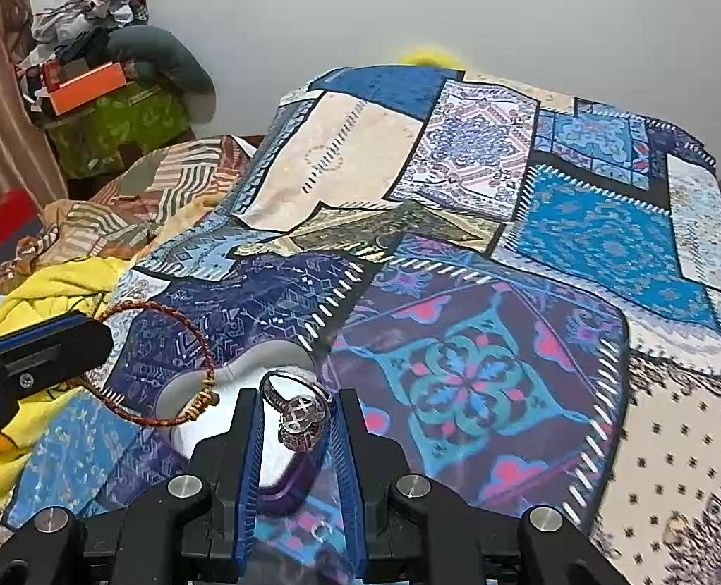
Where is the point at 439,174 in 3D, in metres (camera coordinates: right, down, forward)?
(0.109, -0.156, 0.564)

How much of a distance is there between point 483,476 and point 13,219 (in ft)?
4.109

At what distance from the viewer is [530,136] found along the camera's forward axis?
0.584 meters

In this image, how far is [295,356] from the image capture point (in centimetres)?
25.0

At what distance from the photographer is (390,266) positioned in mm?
337

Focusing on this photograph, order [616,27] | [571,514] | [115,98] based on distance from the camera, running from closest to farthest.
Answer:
1. [571,514]
2. [616,27]
3. [115,98]

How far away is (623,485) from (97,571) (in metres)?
0.256

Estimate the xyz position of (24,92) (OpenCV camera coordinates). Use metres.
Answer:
(-1.291, -0.819, 1.210)

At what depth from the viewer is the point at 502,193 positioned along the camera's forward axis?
0.536 meters

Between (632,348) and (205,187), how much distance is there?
0.917 m

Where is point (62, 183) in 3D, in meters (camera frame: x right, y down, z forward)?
(-1.215, -0.466, 1.459)

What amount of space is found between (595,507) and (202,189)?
0.962 meters

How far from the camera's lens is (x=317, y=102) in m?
0.634

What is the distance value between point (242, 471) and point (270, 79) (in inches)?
64.38

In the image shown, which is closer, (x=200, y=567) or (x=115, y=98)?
(x=200, y=567)

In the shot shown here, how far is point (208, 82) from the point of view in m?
1.494

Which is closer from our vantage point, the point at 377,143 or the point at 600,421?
the point at 600,421

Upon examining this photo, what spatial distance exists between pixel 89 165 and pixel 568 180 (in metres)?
1.606

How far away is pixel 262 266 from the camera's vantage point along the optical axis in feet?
1.161

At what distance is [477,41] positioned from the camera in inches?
45.87

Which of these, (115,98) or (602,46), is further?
(115,98)

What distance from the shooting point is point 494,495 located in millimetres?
210

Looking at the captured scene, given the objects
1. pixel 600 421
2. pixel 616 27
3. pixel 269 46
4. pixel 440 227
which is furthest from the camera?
pixel 269 46
